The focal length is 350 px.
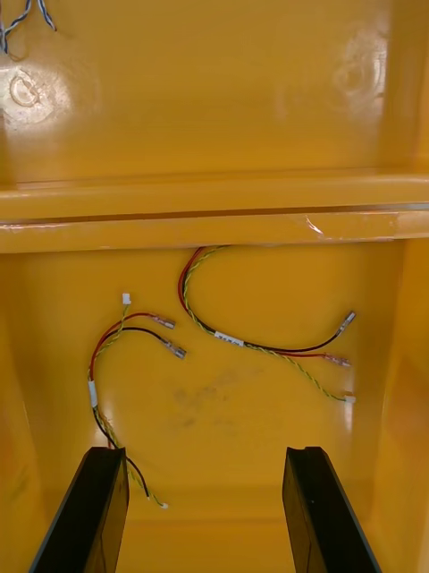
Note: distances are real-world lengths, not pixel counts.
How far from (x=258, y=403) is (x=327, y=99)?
0.23 m

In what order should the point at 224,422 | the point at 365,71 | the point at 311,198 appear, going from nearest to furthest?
the point at 311,198, the point at 365,71, the point at 224,422

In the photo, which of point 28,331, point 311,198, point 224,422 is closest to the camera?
point 311,198

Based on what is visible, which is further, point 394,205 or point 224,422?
point 224,422

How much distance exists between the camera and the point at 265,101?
0.22 meters

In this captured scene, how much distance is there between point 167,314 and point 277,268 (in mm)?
88

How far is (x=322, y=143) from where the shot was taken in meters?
0.23

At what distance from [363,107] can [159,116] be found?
13.1 centimetres

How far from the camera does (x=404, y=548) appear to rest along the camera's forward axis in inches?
10.53

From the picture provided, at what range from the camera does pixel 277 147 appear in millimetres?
232

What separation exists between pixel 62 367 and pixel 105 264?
0.310ft

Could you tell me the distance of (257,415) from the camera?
29.1 centimetres

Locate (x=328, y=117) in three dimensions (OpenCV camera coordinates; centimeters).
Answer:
(7.9, -10.9, 22.6)

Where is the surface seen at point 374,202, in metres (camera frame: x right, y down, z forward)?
(0.086, -0.043, 0.180)

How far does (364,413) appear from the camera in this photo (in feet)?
0.95

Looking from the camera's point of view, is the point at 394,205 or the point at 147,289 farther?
the point at 147,289

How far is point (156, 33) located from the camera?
8.41 inches

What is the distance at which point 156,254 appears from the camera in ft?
0.83

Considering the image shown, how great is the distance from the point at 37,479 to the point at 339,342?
28.9 cm

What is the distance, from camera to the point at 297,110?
0.23 metres

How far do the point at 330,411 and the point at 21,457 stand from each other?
0.26 metres

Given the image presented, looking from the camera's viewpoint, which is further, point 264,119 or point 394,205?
point 264,119

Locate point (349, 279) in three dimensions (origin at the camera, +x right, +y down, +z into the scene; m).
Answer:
(0.104, -0.005, 0.257)
